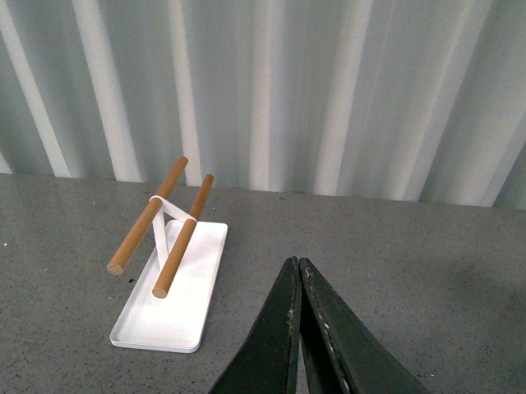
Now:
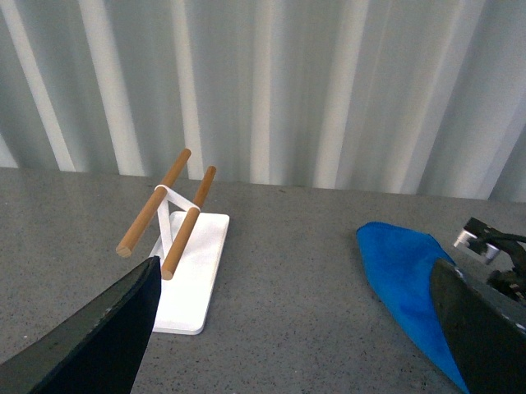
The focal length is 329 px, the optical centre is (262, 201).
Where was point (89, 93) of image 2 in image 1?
[85, 97]
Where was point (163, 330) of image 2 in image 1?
[157, 348]
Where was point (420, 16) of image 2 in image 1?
[424, 20]
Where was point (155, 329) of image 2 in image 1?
[149, 347]
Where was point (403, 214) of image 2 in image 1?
[405, 223]
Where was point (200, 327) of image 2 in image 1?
[197, 344]
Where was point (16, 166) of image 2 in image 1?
[9, 171]
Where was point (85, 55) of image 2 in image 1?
[80, 59]
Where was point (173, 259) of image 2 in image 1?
[167, 276]
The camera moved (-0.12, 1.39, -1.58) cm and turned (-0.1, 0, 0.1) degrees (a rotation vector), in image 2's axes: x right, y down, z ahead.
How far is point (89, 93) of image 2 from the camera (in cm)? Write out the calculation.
Same point in image 1: (85, 97)
Lens distortion: small
With the camera's turn undone = (85, 97) rotated by (0.1, 0, -0.1) degrees = (85, 97)
Disparity in x = 85 - 89 = -4 px, too small to triangulate
Estimated depth ≈ 65.9 cm
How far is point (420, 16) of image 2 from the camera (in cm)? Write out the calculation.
Same point in image 1: (424, 20)
Lens distortion: small
With the camera's turn undone = (424, 20) rotated by (0.1, 0, -0.1) degrees = (424, 19)
Disparity in x = 424 - 420 = 4 px, too small to triangulate
Estimated depth ≈ 54.8 cm
